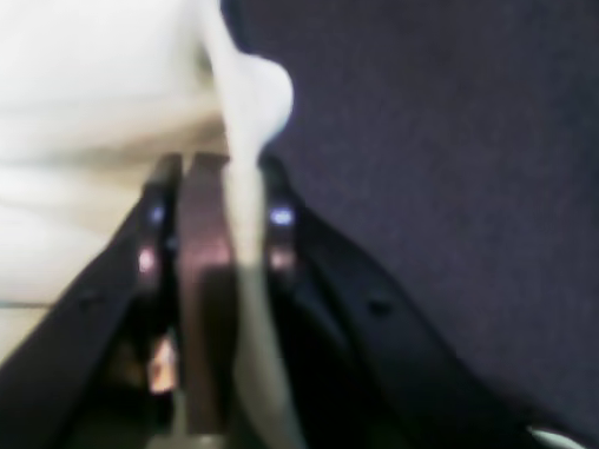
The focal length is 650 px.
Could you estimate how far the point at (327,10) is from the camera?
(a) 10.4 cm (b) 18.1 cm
b
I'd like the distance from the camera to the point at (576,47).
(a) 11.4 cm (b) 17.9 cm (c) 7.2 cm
b
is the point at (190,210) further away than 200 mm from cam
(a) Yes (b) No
b
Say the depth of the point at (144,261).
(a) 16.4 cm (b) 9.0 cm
b
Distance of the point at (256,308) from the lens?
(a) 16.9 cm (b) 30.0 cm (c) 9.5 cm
c
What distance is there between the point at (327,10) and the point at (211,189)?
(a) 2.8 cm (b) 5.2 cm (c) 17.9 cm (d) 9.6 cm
d
